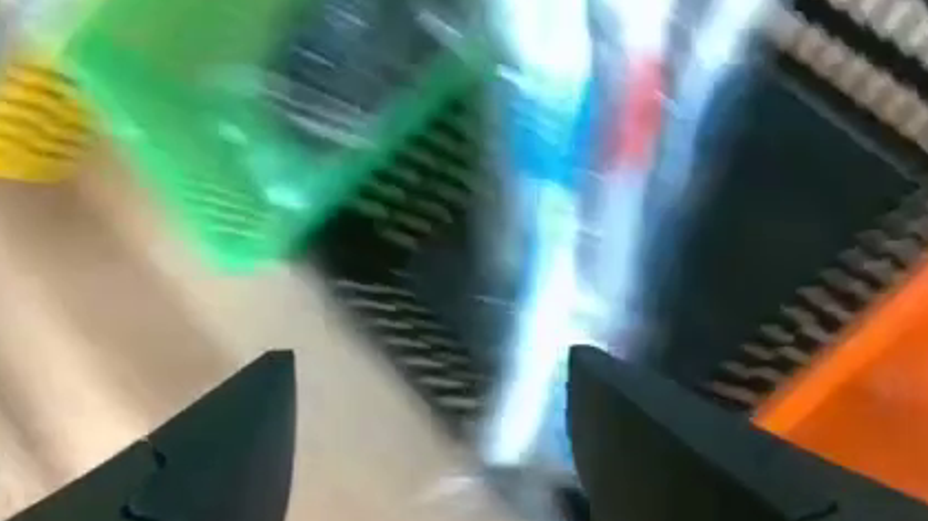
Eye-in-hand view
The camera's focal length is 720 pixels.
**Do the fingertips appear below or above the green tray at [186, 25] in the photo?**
below

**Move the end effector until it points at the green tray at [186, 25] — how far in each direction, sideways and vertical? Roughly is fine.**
8 cm to the left; 4 cm up

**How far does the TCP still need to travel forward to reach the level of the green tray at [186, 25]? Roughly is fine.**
17 cm

